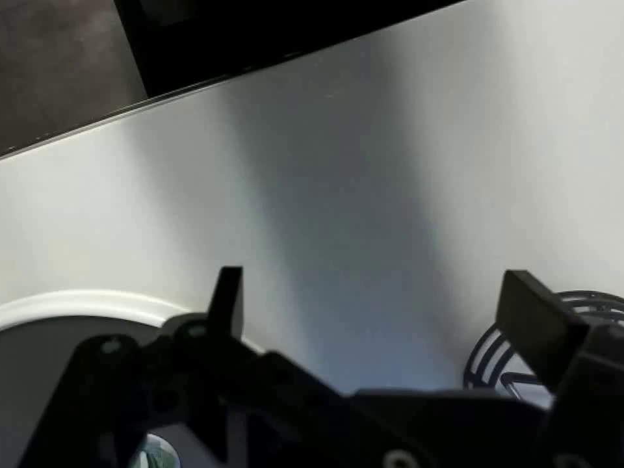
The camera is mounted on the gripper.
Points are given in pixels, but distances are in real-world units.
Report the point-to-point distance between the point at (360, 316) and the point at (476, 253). A string stretched from the point at (360, 316) to the point at (476, 253) would measure 0.102 metres.
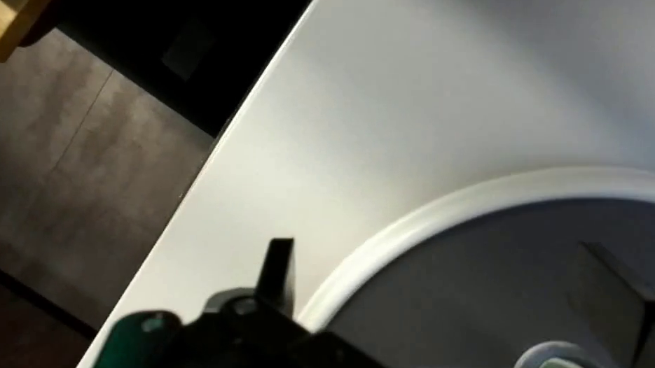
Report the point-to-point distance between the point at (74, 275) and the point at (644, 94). A string stretched from the point at (74, 275) to the point at (644, 94) would measure 1.317 metres.
